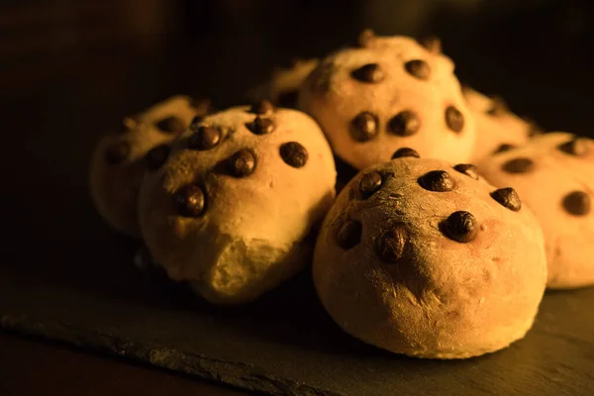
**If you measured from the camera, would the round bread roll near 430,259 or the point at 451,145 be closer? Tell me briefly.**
The round bread roll near 430,259 is the nearer one.

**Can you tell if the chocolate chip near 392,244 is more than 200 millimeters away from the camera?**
yes

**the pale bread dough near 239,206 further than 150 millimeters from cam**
yes

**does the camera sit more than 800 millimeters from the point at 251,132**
no

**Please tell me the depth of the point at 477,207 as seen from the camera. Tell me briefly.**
Somewhere near 323 millimeters.

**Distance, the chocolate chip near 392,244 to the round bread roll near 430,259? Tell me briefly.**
About 12 millimeters.

